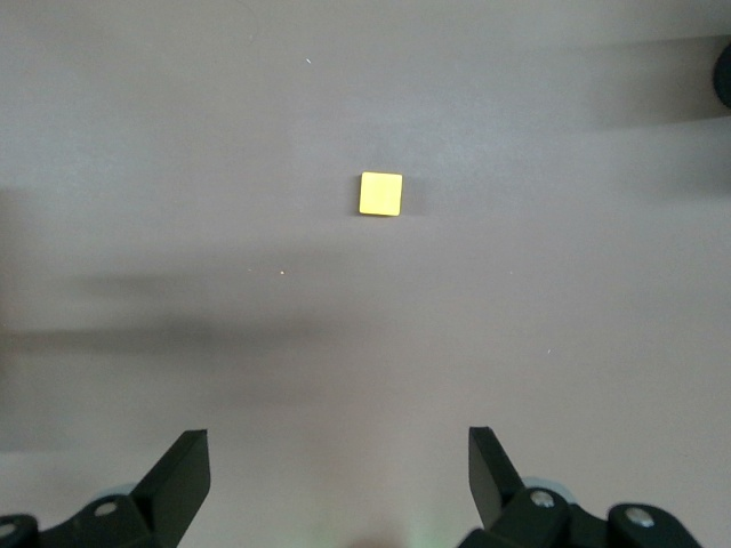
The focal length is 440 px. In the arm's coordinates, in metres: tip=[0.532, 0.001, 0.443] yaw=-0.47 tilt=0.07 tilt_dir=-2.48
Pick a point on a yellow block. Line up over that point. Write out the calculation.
Yellow block: pixel (379, 188)
Going straight down, the gripper lands at: (366, 262)
Gap right in the picture: about 0.018 m
Gap up in the picture: about 0.097 m
Picture right, in the arm's axes = (cos(yaw), sin(yaw)) = (cos(-0.47), sin(-0.47)) = (0.892, -0.453)
Picture up, in the arm's axes = (-sin(yaw), cos(yaw)) = (0.453, 0.892)
Move = gap right * picture right + gap up * picture up = 0.018 * (0.892, -0.453) + 0.097 * (0.453, 0.892) = (0.060, 0.078) m
Target = tip + move = (0.532, 0.001) + (0.060, 0.078) = (0.592, 0.079) m
Length of the move = sqrt(0.060^2 + 0.078^2) = 0.098 m
Lined up to begin with (within 0.02 m)? 0.098 >= 0.02, so no
